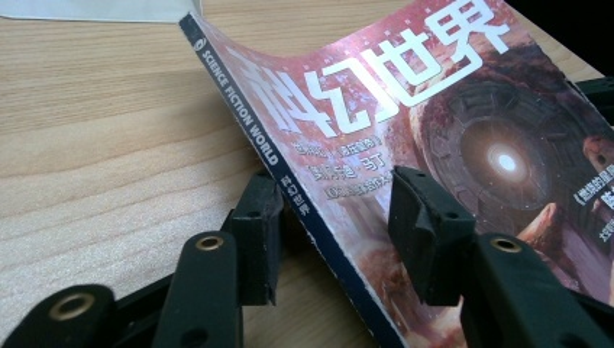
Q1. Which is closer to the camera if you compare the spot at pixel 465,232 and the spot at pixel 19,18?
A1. The spot at pixel 465,232

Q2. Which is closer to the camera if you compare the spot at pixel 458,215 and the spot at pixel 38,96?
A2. The spot at pixel 458,215

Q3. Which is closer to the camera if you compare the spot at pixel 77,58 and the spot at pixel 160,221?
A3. The spot at pixel 160,221

